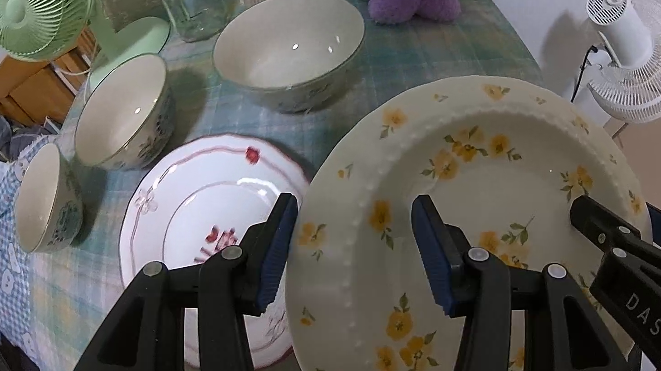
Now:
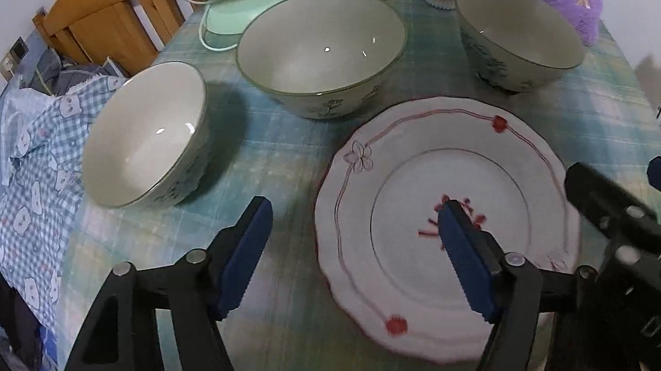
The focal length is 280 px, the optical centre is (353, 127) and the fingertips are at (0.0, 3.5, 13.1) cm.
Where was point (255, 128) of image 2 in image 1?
[111, 180]
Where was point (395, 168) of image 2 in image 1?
[179, 205]
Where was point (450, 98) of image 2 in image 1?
[211, 138]
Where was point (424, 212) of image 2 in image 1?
[199, 242]
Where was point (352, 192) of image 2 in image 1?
[142, 231]
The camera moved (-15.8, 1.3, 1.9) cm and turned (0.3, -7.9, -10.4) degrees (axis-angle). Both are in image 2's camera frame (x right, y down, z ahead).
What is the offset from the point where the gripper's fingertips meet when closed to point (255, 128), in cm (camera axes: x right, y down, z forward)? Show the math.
Match in image 1: (111, 180)
Lens distortion: too large to triangulate
Depth ≈ 23.2 cm
Right of the camera ≈ -8.5 cm
Down from the camera ≈ 0.1 cm
Offset = (right, down, depth) - fingertips = (-8.5, 0.1, 23.2) - (0.0, 3.5, 13.1) = (-8.5, -3.4, 10.1) cm
Between the fingers? no
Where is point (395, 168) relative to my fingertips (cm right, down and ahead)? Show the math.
Match in image 1: (179, 205)
Lens distortion: too large to triangulate
Depth ≈ 19.5 cm
Right of the camera = (x - centre x) * depth / focal length = (395 - 353) * 19.5 / 280 = 2.9 cm
Down from the camera = (y - centre y) * depth / focal length = (168 - 127) * 19.5 / 280 = 2.9 cm
Offset = (right, down, depth) - fingertips = (2.9, 2.9, 19.5) - (0.0, 3.5, 13.1) = (2.9, -0.6, 6.4) cm
Between the fingers? no
